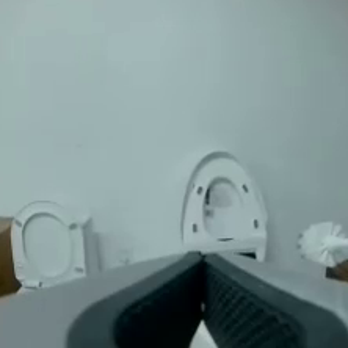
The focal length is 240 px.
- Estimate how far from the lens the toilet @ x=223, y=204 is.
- Close to 119.0cm.
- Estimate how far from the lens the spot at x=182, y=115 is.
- Close to 121.2cm.
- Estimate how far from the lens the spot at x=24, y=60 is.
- Close to 113.0cm.
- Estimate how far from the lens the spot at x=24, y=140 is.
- Close to 119.8cm.
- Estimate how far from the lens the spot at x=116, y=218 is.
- Close to 128.6cm.
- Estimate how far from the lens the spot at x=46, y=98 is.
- Close to 116.9cm.
